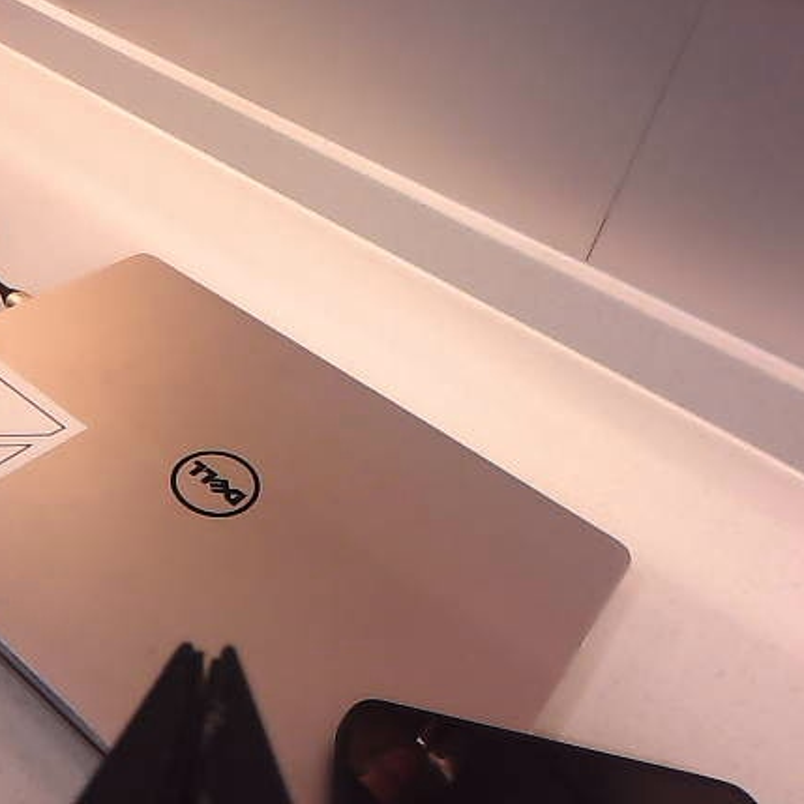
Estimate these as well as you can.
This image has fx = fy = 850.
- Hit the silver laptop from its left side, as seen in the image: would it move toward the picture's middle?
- Yes
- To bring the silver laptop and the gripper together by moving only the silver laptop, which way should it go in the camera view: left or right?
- Right
